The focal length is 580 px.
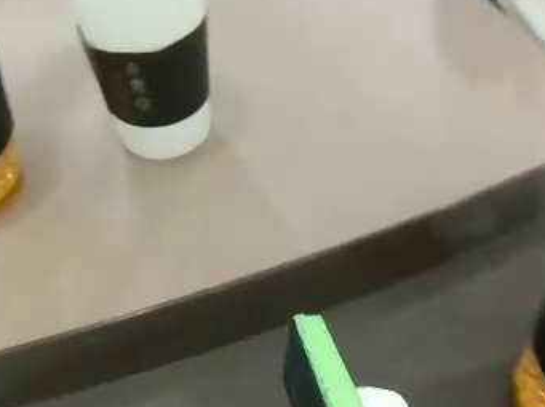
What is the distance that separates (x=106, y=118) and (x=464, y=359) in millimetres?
279

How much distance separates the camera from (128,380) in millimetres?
263

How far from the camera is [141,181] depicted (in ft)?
1.154

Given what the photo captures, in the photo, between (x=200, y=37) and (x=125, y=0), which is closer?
(x=125, y=0)

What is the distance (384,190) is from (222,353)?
0.454 ft

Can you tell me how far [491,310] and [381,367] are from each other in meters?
0.068

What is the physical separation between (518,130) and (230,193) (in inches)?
7.98

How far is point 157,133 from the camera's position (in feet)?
1.128

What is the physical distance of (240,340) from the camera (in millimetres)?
277

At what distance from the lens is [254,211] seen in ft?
1.097

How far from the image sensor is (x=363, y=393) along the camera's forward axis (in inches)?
4.25

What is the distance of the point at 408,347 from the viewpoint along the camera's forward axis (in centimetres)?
27.4

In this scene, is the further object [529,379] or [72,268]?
[72,268]

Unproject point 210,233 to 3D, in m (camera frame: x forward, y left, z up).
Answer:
(0.324, 0.035, -0.017)

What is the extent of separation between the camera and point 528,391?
237 mm

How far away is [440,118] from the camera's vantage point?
0.383 m

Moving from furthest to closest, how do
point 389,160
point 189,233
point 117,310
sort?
point 389,160 → point 189,233 → point 117,310

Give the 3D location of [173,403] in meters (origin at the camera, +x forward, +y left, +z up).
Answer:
(0.256, 0.044, -0.093)

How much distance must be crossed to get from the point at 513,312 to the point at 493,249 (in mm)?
40

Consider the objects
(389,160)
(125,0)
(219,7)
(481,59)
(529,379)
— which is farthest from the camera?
(219,7)

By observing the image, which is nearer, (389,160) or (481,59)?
(389,160)

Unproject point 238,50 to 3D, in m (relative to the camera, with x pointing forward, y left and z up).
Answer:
(0.438, 0.025, 0.118)

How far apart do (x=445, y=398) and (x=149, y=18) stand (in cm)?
23.5
